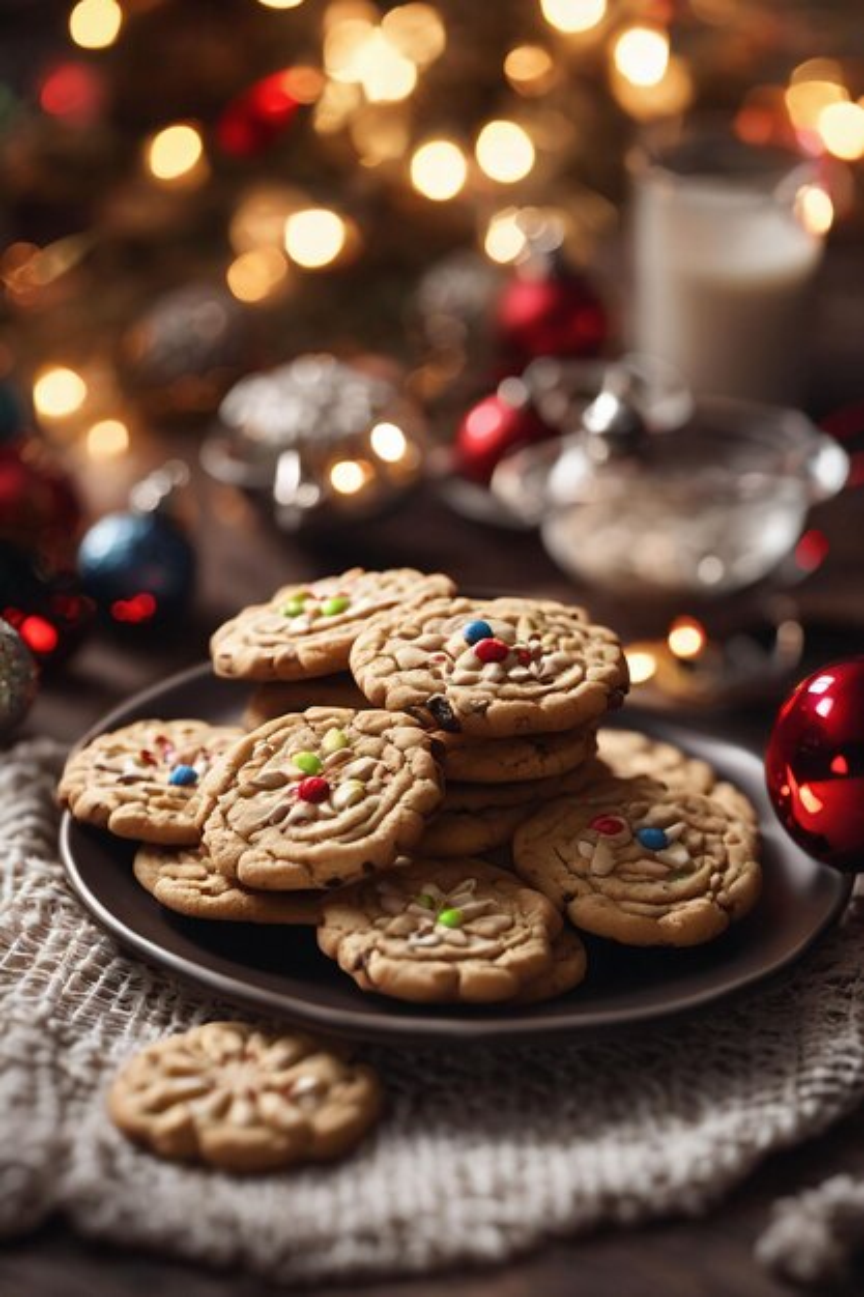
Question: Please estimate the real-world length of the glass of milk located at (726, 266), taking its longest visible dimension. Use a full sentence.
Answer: Tip to tip, the glass of milk located at (726, 266) measures about 4.6 inches.

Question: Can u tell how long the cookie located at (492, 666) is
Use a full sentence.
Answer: The physical length of the cookie located at (492, 666) comes to roughly 3.3 inches.

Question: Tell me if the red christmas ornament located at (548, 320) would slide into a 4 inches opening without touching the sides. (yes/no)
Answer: yes

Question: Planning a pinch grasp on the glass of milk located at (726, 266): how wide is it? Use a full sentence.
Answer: The span of the glass of milk located at (726, 266) from edge to edge is 3.2 inches.

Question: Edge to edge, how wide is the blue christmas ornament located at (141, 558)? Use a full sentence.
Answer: Measured across, the blue christmas ornament located at (141, 558) comes to 1.7 inches.

